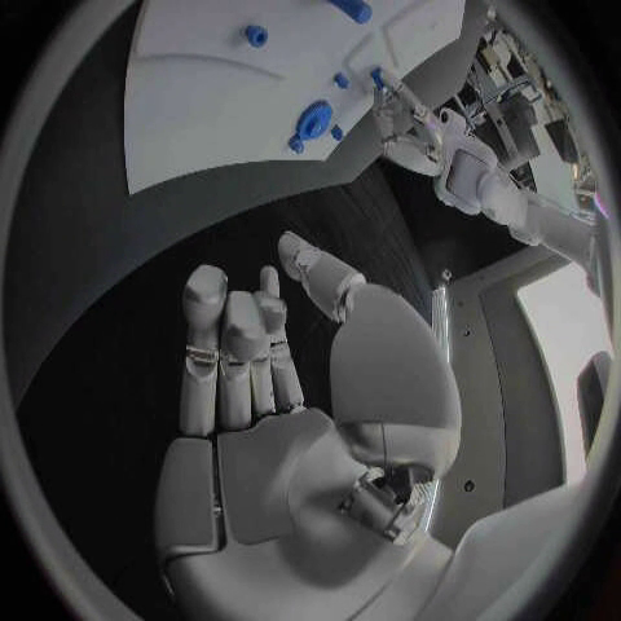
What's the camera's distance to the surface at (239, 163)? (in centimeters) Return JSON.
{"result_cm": 20.6}

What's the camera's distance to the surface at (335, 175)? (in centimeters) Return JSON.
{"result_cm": 52.8}

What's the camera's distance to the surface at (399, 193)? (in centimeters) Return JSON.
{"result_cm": 216.1}

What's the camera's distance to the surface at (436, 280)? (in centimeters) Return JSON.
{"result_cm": 252.7}

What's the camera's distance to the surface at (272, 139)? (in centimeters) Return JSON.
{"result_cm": 19.7}

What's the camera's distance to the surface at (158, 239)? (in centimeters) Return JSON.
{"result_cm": 19.3}

